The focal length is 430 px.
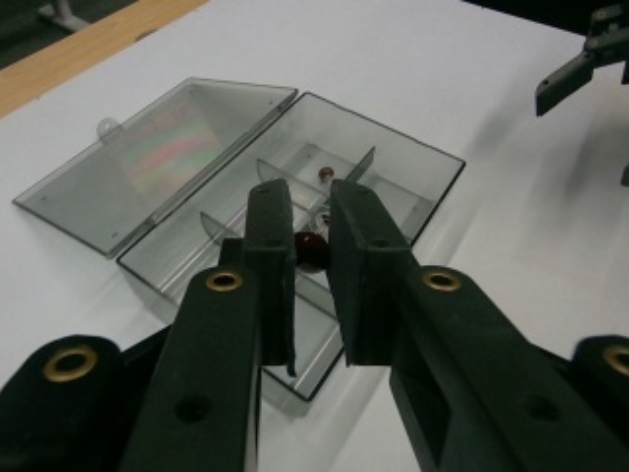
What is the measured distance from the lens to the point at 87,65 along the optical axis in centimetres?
41.8

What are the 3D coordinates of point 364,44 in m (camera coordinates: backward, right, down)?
(-0.437, 0.050, -0.194)

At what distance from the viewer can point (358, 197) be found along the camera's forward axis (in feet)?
0.34

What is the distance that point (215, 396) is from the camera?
0.171 ft

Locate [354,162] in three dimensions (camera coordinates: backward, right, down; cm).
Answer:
(-33.1, 3.0, -5.7)

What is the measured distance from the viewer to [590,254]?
0.30 metres

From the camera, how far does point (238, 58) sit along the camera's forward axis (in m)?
0.41

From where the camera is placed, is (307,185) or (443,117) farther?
(443,117)

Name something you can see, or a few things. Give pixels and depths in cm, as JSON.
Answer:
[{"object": "small dark red bead", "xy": [311, 246], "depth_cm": 11.1}]

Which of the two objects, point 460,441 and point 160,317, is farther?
point 160,317

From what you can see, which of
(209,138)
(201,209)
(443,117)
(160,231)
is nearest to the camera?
(160,231)

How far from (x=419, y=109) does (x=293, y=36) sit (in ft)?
0.52

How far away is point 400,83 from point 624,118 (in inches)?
7.52

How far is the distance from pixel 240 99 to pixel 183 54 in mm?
96

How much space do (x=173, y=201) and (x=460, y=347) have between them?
21.2cm

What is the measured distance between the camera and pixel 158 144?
329 mm

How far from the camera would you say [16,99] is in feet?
1.25

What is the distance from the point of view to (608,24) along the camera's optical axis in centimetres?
29.2
